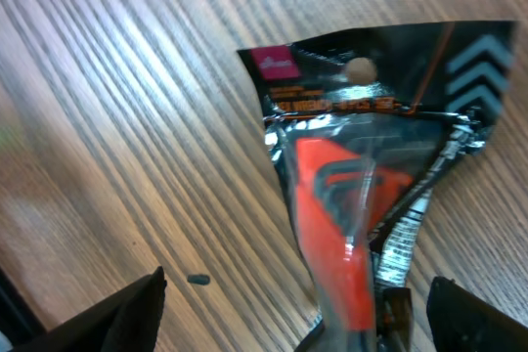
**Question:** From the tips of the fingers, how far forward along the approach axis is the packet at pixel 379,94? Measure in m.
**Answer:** about 0.020 metres

